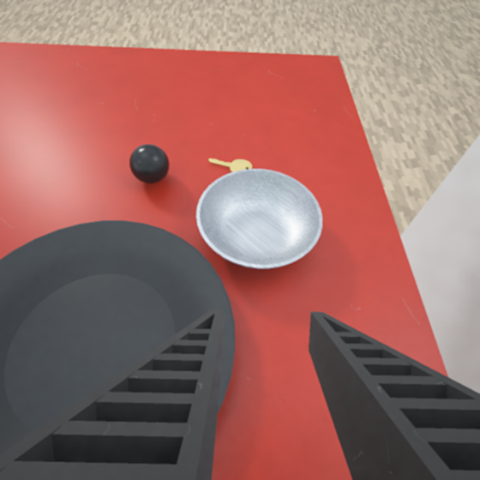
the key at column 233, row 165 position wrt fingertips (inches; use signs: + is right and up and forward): (-0.7, 2.8, 11.7)
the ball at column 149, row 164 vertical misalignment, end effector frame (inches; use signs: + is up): 2.7
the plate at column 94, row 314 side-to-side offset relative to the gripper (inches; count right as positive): -5.3
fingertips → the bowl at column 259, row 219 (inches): 9.5
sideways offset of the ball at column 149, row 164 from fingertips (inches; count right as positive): -4.1
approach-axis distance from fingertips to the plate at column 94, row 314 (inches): 6.3
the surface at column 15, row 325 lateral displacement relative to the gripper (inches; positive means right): -7.7
